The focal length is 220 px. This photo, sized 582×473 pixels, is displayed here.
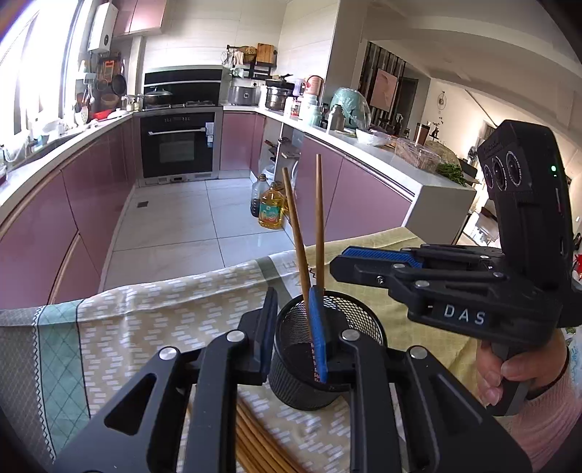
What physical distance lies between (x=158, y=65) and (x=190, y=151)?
117.3cm

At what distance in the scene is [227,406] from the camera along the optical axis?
0.151 feet

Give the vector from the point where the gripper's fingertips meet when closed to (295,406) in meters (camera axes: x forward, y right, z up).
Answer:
(0.038, 0.003, -0.128)

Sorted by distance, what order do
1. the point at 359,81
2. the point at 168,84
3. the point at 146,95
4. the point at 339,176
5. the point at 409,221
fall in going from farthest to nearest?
1. the point at 359,81
2. the point at 168,84
3. the point at 146,95
4. the point at 339,176
5. the point at 409,221

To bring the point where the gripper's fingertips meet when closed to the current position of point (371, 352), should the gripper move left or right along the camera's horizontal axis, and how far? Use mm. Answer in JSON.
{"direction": "right", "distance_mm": 27}

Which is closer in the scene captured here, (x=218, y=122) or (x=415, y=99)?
(x=218, y=122)

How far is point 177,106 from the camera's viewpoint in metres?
1.657

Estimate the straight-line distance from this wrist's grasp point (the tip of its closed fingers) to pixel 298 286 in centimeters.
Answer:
18.1

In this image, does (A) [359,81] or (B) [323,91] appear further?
(A) [359,81]

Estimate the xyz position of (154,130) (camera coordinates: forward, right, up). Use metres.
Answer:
(1.611, -1.279, 0.975)

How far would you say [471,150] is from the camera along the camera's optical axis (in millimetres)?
4040

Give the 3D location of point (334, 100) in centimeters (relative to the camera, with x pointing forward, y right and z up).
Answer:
(141.0, 30.7, 99.0)

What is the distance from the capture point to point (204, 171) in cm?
211.1

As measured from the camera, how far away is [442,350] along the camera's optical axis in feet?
0.783

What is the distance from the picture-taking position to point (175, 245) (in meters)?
1.348

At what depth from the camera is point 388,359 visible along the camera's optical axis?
0.220 ft

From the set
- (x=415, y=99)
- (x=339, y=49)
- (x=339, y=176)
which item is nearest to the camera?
(x=339, y=176)

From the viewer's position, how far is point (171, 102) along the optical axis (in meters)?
1.732

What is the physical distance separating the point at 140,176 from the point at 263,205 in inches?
53.77

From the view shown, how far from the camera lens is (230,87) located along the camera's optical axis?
2.034 metres

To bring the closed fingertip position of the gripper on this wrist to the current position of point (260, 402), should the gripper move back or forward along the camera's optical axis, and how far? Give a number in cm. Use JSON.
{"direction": "forward", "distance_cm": 4.5}

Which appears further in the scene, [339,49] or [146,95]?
[146,95]

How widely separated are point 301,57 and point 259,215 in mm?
1541

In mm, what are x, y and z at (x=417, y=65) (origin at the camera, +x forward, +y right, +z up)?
(2664, 2247, 3064)

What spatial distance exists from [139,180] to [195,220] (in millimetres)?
923

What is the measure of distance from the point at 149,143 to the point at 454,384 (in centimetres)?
233.0

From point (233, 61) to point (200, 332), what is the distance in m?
2.692
